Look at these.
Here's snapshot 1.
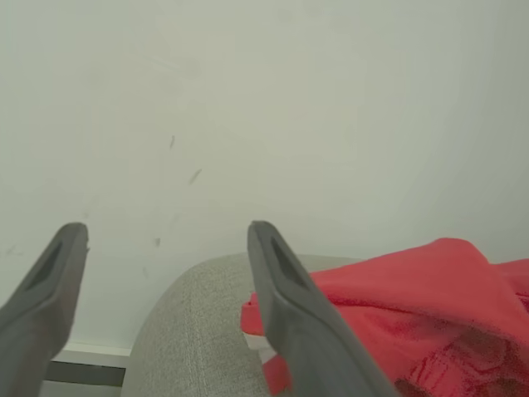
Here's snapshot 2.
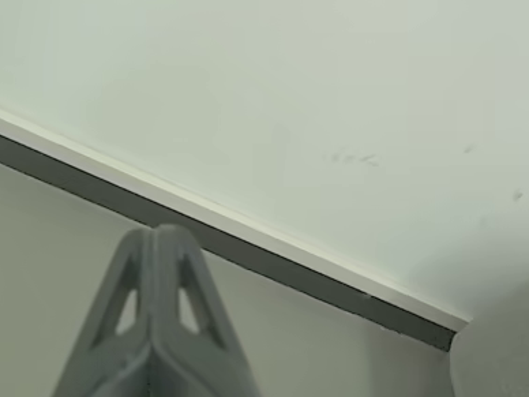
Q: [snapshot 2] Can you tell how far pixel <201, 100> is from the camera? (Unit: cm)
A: 70.3 cm.
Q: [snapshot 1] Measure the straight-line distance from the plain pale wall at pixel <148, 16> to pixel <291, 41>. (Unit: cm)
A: 14.2 cm.
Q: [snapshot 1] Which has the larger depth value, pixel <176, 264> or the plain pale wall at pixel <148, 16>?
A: Pixel <176, 264>.
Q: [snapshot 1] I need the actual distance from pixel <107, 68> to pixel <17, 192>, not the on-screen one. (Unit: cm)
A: 17.2 cm.
